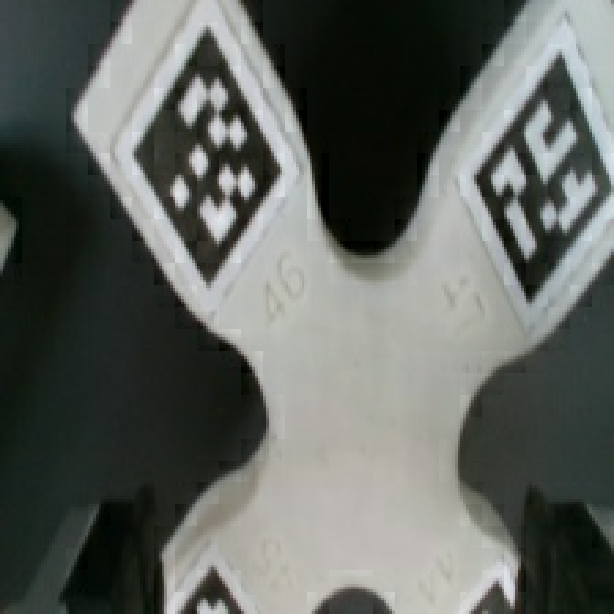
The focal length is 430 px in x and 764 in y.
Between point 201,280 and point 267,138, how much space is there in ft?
0.066

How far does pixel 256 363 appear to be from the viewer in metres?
0.087

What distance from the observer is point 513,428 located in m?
0.135

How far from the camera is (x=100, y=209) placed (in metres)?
0.118

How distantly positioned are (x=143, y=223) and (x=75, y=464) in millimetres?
73

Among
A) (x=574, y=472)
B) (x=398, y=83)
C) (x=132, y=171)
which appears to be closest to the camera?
(x=132, y=171)

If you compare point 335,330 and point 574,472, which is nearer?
point 335,330

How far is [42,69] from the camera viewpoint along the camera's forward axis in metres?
0.112

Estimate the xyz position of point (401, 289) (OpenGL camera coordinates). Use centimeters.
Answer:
(1.8, 0.1, -8.6)

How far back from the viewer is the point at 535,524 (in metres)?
0.076

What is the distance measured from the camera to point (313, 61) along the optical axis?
113 millimetres

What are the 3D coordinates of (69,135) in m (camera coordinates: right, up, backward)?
(-0.064, 0.025, -0.115)

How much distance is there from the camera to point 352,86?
4.52 inches

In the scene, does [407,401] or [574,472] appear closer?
[407,401]

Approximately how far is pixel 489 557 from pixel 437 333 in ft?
0.106

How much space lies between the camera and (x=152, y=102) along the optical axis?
7.8 centimetres

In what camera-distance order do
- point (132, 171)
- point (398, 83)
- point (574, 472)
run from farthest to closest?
point (574, 472)
point (398, 83)
point (132, 171)

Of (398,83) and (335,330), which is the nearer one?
(335,330)

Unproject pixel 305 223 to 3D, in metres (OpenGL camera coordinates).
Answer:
(-0.001, 0.008, -0.083)

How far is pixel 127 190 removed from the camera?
80 millimetres

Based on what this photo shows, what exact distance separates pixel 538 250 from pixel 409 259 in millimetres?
25

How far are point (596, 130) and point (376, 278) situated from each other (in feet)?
0.147

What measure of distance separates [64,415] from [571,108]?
0.136 m
